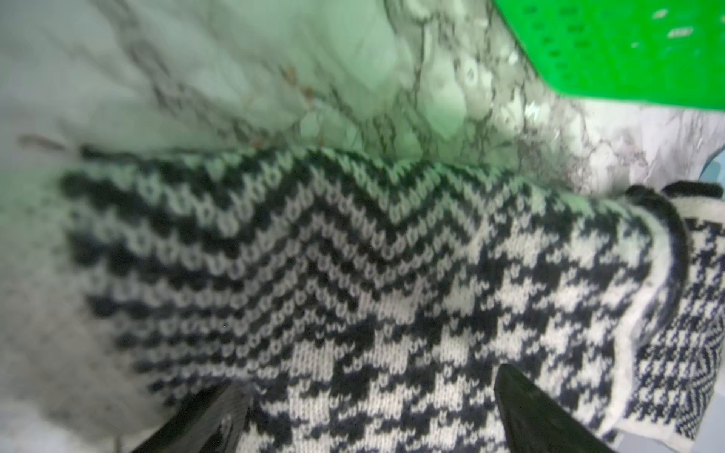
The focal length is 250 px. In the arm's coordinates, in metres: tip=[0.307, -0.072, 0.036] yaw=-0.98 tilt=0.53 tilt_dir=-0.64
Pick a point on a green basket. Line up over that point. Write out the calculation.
Green basket: at (640, 51)
Where the gripper would land: (366, 374)
Gap right in the image ~ 0.094 m
Gap up in the image ~ 0.106 m
Image right, in the arm's axes = (cos(yaw), sin(yaw)) = (cos(-0.98), sin(-0.98)) = (0.557, -0.830)
Image up, in the arm's axes = (-sin(yaw), cos(yaw)) = (0.830, 0.557)
Move = gap right * image right + gap up * image up = 0.094 * (0.557, -0.830) + 0.106 * (0.830, 0.557) = (0.140, -0.019) m
Goal = tip + move = (0.307, -0.072) + (0.140, -0.019) = (0.447, -0.091) m
Length of the move = sqrt(0.140**2 + (-0.019)**2) = 0.141 m
Lined up before moving (within 0.02 m)? 0.141 >= 0.02, so no
